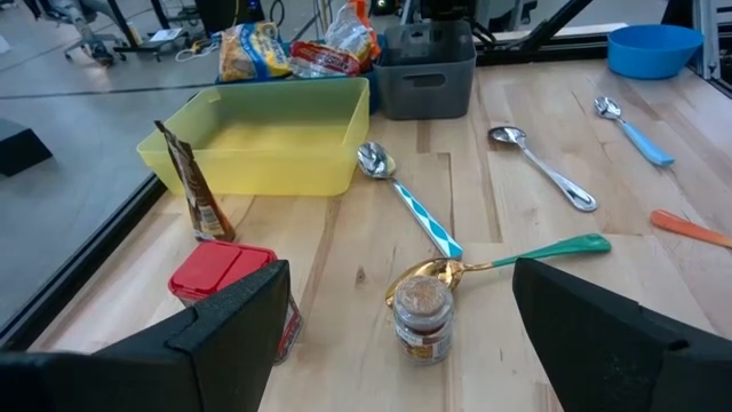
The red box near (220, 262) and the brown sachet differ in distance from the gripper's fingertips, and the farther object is the brown sachet.
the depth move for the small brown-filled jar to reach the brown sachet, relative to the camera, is farther
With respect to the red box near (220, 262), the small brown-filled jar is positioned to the right in the frame.
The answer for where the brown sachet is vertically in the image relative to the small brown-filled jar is up.
